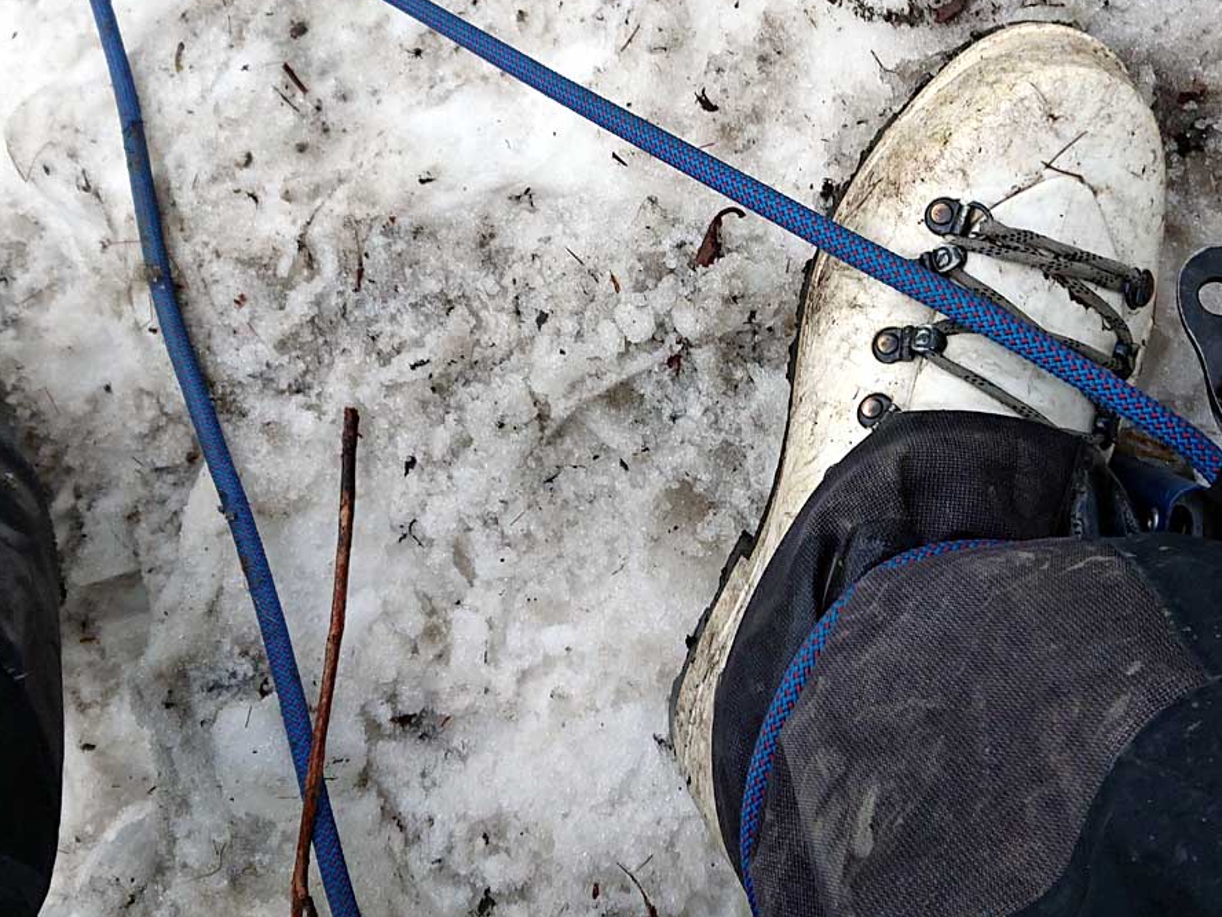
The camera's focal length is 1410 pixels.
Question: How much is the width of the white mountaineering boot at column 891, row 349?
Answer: around 11.4 centimeters

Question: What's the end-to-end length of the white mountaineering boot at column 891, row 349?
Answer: around 28.0 centimeters

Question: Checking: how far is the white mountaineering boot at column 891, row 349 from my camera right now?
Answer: around 48.1 centimeters

